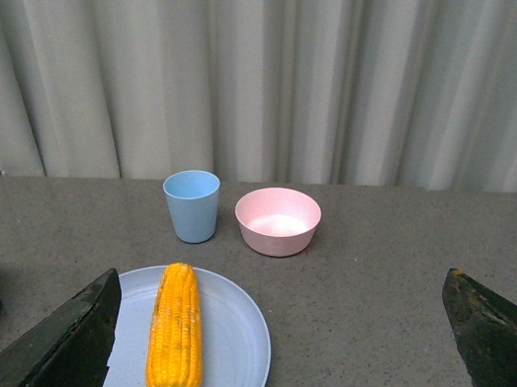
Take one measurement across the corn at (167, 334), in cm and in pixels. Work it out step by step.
Real size ≈ 4.9 cm
Endpoints: (149, 334), (202, 334)
Size in pixels = 202 - 149 = 53 px
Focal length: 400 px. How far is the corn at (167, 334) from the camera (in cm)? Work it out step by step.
Depth = focal length × real size / size in pixels = 400 × 4.9 / 53 = 37.0 cm
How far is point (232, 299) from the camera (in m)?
0.444
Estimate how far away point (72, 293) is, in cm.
48.0
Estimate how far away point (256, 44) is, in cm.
60.5
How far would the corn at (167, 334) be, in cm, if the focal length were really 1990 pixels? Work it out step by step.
Depth = focal length × real size / size in pixels = 1990 × 4.9 / 53 = 184.0 cm
